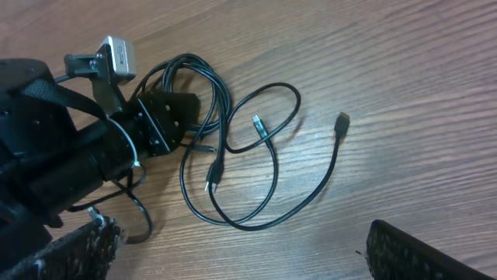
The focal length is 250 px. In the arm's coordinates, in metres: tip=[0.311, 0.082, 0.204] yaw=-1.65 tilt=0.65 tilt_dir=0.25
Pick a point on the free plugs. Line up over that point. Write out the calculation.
Free plugs: pixel (342, 119)
Spot straight below the gripper: (289, 199)
Gap right in the image ≈ 0.065 m
Gap up in the image ≈ 0.093 m
Image right, in the arm's axes = (cos(yaw), sin(yaw)) = (cos(-1.65), sin(-1.65)) = (-0.079, -0.997)
Image up, in the arm's axes = (-sin(yaw), cos(yaw)) = (0.997, -0.079)
Move = gap right × image right + gap up × image up = 0.065 × (-0.079, -0.997) + 0.093 × (0.997, -0.079) = (0.088, -0.072) m
Goal = tip + move = (0.311, 0.082) + (0.088, -0.072) = (0.399, 0.010) m
Distance to move = √(0.088² + (-0.072)²) = 0.114 m
Lined up to begin with (within 0.02 m)? 0.114 ≥ 0.02, so no
